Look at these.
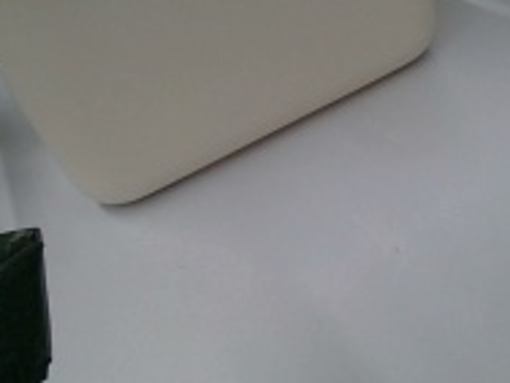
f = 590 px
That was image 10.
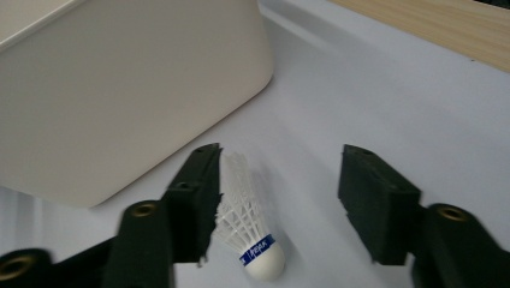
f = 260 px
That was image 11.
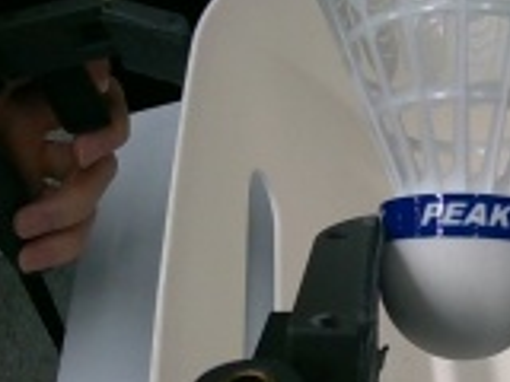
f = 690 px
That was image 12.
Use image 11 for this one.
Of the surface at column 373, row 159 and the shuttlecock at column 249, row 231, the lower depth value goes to the surface at column 373, row 159.
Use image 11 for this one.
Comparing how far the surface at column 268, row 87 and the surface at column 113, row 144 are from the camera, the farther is the surface at column 268, row 87.
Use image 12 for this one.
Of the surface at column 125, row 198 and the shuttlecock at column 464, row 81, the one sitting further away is the surface at column 125, row 198.
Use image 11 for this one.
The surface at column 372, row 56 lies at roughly 24.1 centimetres from the camera.
